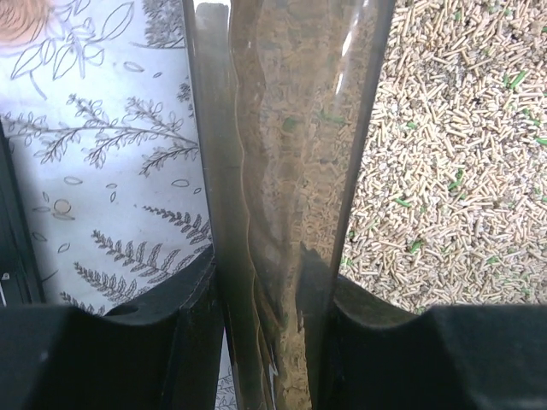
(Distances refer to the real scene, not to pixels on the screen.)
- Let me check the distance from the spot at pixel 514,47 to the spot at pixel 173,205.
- 196 mm
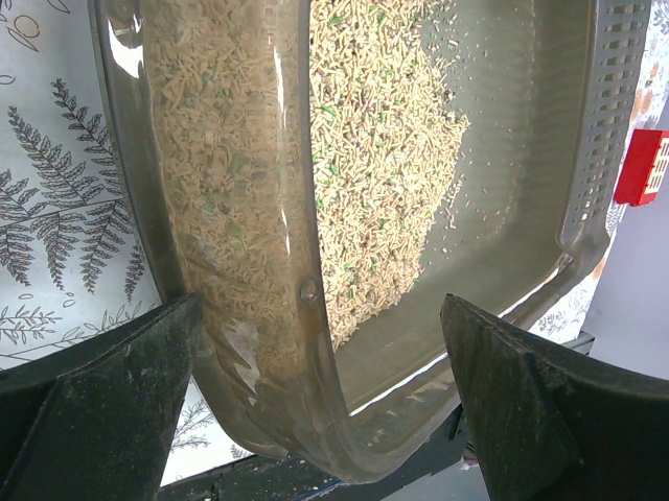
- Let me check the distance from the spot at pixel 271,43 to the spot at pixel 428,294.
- 268 mm
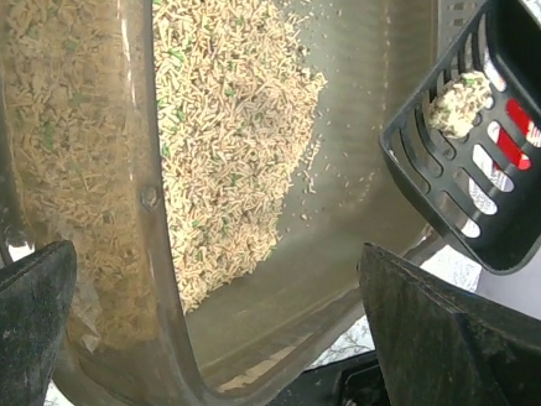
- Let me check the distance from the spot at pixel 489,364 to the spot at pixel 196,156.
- 216 mm
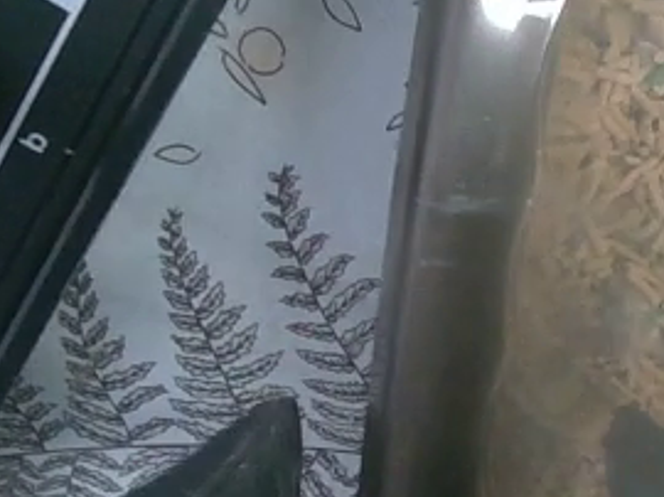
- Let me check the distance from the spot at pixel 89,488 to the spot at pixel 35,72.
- 78 mm
